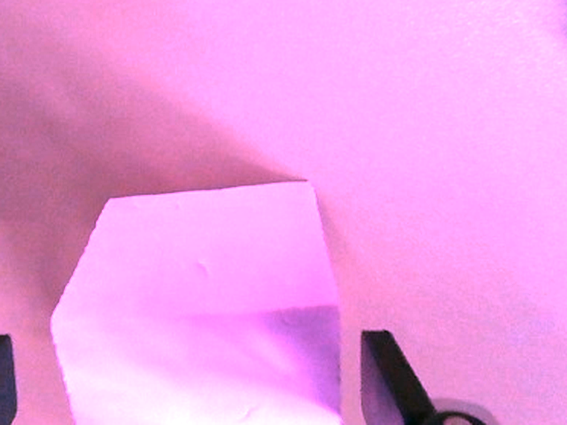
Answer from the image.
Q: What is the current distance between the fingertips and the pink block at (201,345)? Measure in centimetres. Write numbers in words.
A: four centimetres
